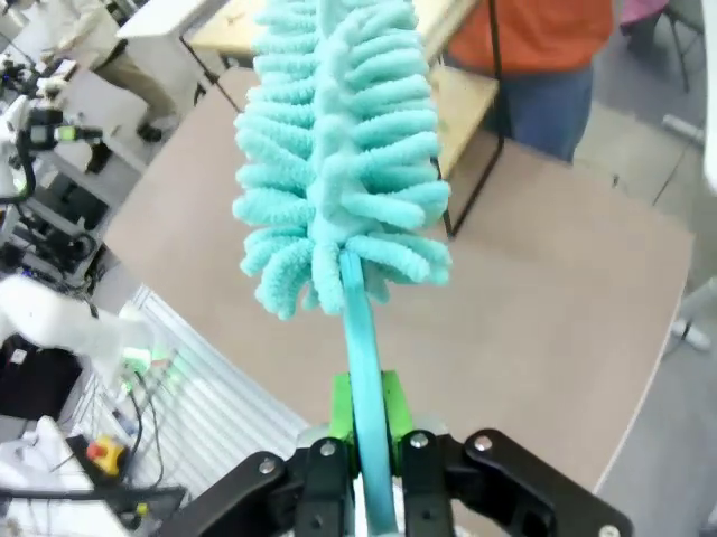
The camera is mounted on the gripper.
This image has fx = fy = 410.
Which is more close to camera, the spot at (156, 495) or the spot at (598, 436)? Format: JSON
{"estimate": "spot at (598, 436)"}
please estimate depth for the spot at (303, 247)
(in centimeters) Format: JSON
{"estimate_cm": 15.7}
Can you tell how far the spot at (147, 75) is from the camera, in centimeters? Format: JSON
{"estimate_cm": 203.0}
